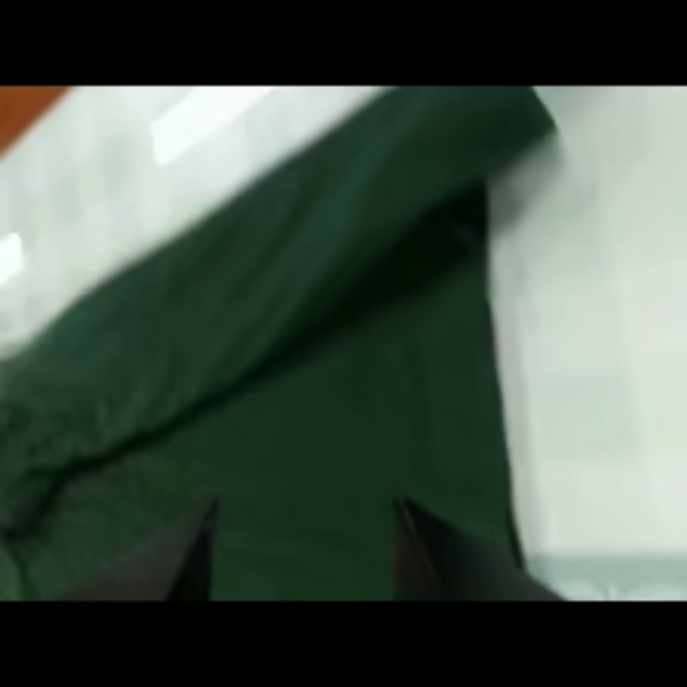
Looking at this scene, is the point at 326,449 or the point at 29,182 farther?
the point at 29,182

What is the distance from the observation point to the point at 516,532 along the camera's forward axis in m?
0.318

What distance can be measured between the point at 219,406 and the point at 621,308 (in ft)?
0.751

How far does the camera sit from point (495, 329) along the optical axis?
317 mm

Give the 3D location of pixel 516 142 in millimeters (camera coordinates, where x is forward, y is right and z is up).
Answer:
(298, 93, 101)

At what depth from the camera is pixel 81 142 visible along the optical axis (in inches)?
21.29

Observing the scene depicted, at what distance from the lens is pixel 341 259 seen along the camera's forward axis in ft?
1.139

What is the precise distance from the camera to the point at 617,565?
287mm

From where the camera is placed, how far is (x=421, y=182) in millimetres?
322

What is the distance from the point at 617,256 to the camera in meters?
0.278

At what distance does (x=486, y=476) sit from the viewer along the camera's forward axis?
321mm

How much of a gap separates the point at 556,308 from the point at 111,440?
12.05 inches

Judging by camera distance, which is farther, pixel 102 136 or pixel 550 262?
pixel 102 136

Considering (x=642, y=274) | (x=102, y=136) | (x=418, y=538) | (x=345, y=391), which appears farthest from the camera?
(x=102, y=136)

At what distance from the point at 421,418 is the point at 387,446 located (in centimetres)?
2.3

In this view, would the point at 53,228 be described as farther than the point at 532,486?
Yes

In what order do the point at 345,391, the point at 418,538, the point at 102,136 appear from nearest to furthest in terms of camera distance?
the point at 418,538 < the point at 345,391 < the point at 102,136

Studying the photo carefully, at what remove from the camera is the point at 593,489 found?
292 mm

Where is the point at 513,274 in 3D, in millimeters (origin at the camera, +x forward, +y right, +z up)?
(308, 94, 47)

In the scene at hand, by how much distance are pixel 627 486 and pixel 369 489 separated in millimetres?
120

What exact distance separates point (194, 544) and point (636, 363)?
19.8 centimetres

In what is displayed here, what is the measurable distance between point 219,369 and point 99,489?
0.153m

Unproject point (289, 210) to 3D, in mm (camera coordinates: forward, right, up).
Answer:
(374, -4, 91)
